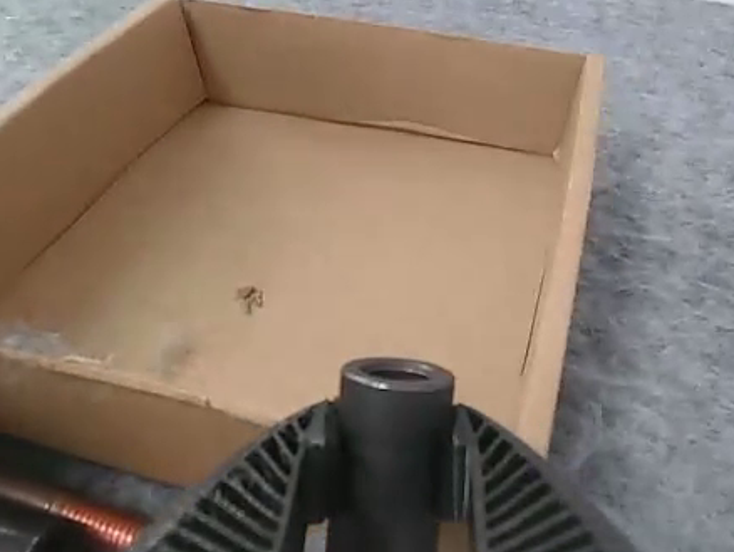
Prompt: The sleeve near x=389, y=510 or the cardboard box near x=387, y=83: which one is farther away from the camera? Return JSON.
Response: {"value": "cardboard box"}

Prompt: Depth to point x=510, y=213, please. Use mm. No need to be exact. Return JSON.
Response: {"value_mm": 238}

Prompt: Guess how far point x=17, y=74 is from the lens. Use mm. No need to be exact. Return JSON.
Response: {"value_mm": 322}

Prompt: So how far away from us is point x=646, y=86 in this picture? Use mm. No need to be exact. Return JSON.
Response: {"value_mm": 298}

